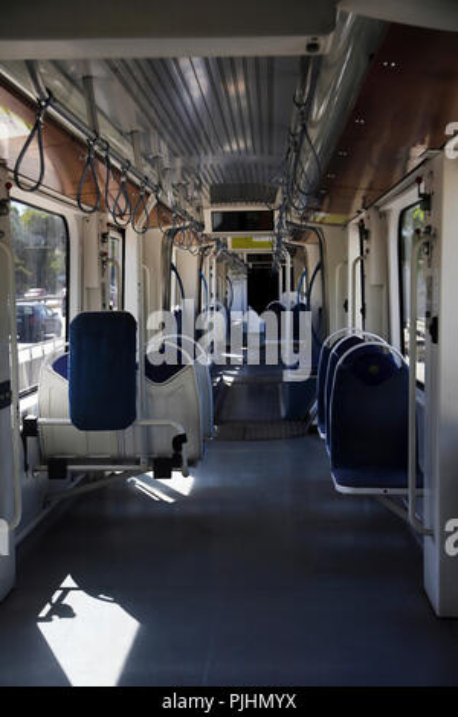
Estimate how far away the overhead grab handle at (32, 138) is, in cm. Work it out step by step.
Endpoints: (38, 99), (31, 192)
Actual size ≈ 35.8 cm
Size in the image = √((38 - 31)² + (192 - 99)²) = 93 px
Focal length ≈ 700 px
Distance = focal length × actual size / size in the image = 700 × 35.8 / 93 = 269.5 cm
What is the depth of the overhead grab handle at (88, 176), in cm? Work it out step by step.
Endpoints: (88, 140), (88, 213)
Actual size ≈ 35.7 cm
Size in the image = 213 - 140 = 73 px
Distance = focal length × actual size / size in the image = 700 × 35.7 / 73 = 342.3 cm
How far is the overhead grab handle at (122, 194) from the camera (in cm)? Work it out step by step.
Endpoints: (123, 164), (123, 225)
Actual size ≈ 35.4 cm
Size in the image = 225 - 164 = 61 px
Distance = focal length × actual size / size in the image = 700 × 35.4 / 61 = 406.2 cm
